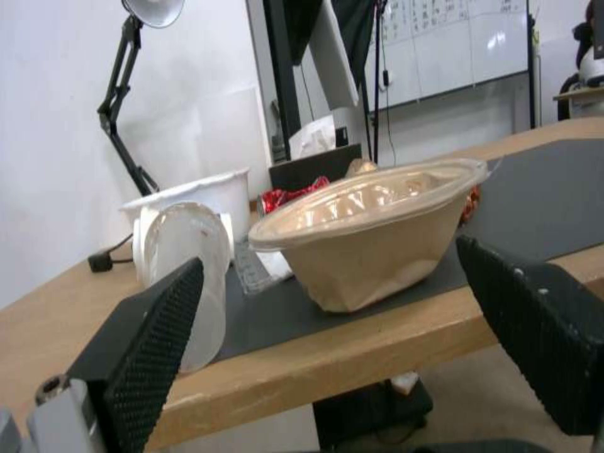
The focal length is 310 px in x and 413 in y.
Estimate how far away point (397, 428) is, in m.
1.139
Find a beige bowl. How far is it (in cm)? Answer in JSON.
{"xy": [368, 234], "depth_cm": 20.9}
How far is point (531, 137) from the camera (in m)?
0.761
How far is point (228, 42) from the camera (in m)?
0.768
